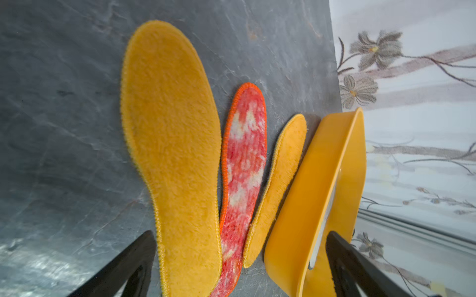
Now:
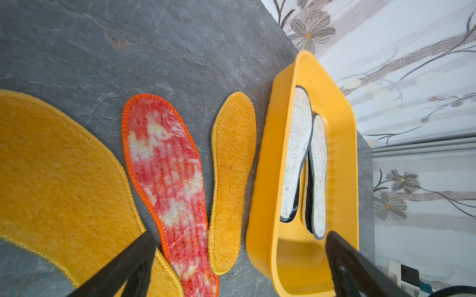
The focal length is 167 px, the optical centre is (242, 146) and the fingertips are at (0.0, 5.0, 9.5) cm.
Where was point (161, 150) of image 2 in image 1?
[247, 137]
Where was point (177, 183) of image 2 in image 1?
[247, 171]
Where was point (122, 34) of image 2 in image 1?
[255, 27]
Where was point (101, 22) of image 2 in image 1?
[248, 9]
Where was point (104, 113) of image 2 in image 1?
[224, 85]
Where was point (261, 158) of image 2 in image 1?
[300, 178]
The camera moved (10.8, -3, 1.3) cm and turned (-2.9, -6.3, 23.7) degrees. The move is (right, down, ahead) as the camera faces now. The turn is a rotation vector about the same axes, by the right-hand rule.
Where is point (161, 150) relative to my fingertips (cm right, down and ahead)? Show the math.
Same point in image 1: (247, 137)
Lens distortion: small
Without the rotation = (247, 137) rotated by (2.9, 6.3, -23.7) degrees = (259, 124)
Shift in x = 259 - 161 = 98 px
Pixels from centre = 259 - 242 = 17 px
Depth = (focal length * move right - pixels from centre * move ahead) / shift = (167 * 10.8 - 17 * 1.3) / 98 = (1803.6 - 22.1) / 98 = 1781.5 / 98 = 18.2 cm
Right of the camera = (x - centre x) * depth / focal length = (161 - 242) * 18.2 / 167 = -8.8 cm
Down from the camera = (y - centre y) * depth / focal length = (150 - 146) * 18.2 / 167 = 0.4 cm
From the fingertips = (right, down, depth) - fingertips = (-8.8, 0.4, 18.2) - (0.0, 5.0, 9.5) = (-8.8, -4.6, 8.7) cm
Is that point where the fingertips would close? no
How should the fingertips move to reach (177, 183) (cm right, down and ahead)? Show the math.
Same point in image 1: (247, 171)
Lens distortion: small
Without the rotation = (247, 171) rotated by (2.9, 6.3, -23.7) degrees = (273, 155)
Shift in x = 273 - 177 = 96 px
Pixels from centre = 273 - 242 = 31 px
Depth = (focal length * move right - pixels from centre * move ahead) / shift = (167 * 10.8 - 31 * 1.3) / 96 = (1803.6 - 40.3) / 96 = 1763.3 / 96 = 18.4 cm
Right of the camera ~ -7.1 cm
Down from the camera ~ 3.8 cm
From the fingertips = (right, down, depth) - fingertips = (-7.1, 3.8, 18.4) - (0.0, 5.0, 9.5) = (-7.1, -1.2, 8.9) cm
Is that point where the fingertips would close? no
